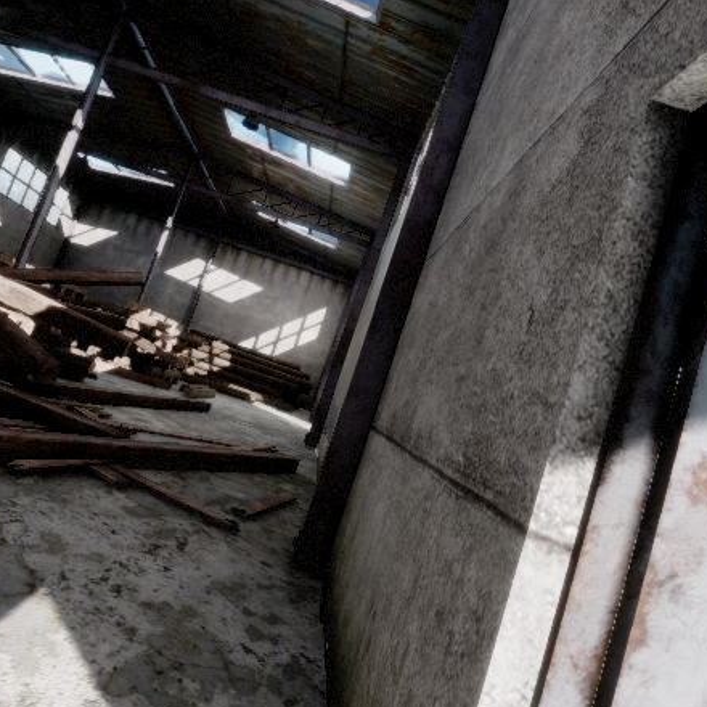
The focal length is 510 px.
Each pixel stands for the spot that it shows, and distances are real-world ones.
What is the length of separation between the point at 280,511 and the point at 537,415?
4.54m

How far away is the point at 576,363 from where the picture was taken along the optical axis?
115cm

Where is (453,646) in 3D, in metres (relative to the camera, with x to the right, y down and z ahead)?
(0.24, 0.70, 1.29)

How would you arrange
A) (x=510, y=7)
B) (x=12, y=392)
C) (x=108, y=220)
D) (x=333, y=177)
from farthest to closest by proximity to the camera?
(x=108, y=220), (x=333, y=177), (x=12, y=392), (x=510, y=7)

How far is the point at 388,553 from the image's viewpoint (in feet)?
7.22

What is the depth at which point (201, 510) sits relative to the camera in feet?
14.0

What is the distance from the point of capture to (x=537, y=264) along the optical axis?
157 centimetres

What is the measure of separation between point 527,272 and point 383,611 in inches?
52.8

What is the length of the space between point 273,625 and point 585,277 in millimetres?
2598

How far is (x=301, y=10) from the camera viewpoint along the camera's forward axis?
9.79 metres

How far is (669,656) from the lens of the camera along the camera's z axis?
1057mm

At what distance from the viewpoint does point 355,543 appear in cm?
299

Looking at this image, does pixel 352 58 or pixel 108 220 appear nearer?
pixel 352 58

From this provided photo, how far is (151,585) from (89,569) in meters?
0.35

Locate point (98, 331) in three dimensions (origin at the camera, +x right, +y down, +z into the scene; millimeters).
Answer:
(-3384, -297, 6577)

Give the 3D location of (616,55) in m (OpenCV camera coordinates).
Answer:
(0.75, -0.86, 1.50)

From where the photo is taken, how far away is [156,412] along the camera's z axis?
9.00 m

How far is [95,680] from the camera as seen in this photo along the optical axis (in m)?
1.97

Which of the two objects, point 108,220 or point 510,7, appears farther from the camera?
point 108,220

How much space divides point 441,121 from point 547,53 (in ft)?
6.41

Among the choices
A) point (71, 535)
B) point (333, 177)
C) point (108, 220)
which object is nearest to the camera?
point (71, 535)

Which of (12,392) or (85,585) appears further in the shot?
(12,392)

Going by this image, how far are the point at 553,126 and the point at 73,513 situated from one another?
141 inches
